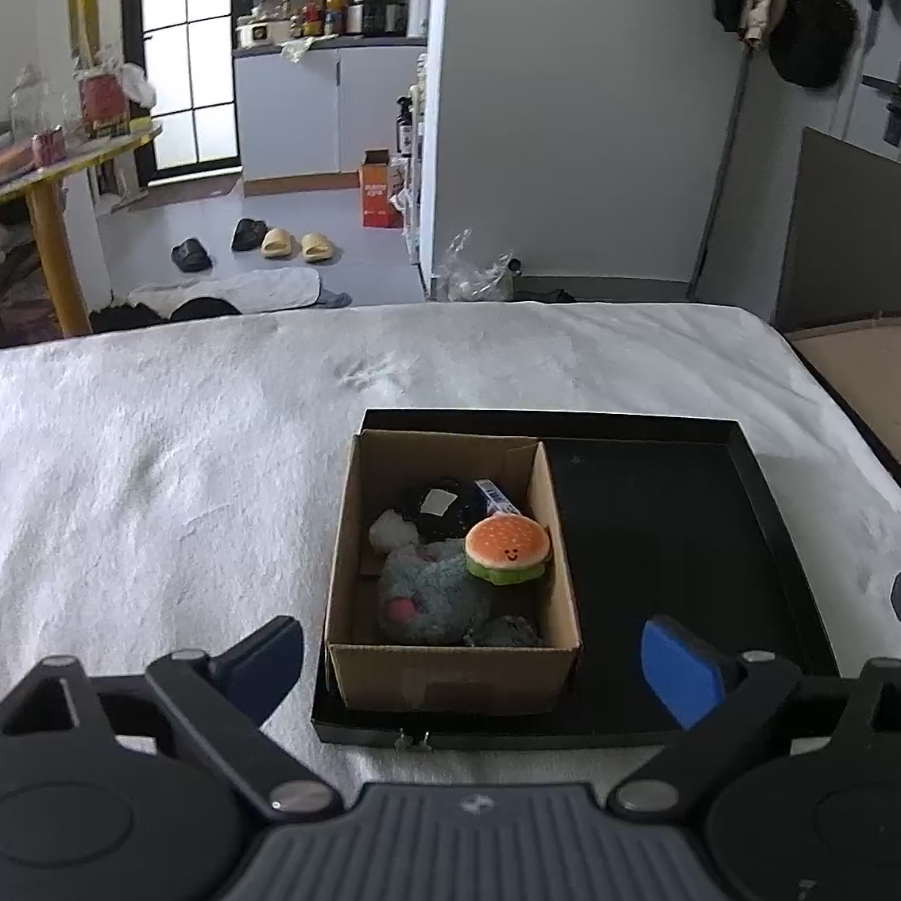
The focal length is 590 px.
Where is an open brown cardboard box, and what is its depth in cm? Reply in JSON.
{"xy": [450, 669], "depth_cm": 34.3}
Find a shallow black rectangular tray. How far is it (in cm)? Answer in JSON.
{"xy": [760, 502], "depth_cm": 54.7}
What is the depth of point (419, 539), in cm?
46.6
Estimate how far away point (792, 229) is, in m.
0.84
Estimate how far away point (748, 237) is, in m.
1.56
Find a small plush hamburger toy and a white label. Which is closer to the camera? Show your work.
Small plush hamburger toy: at (508, 550), depth ≈ 39.5 cm
White label: at (438, 502), depth ≈ 46.6 cm
Compare the depths: 39.5 < 46.6
Closer: small plush hamburger toy
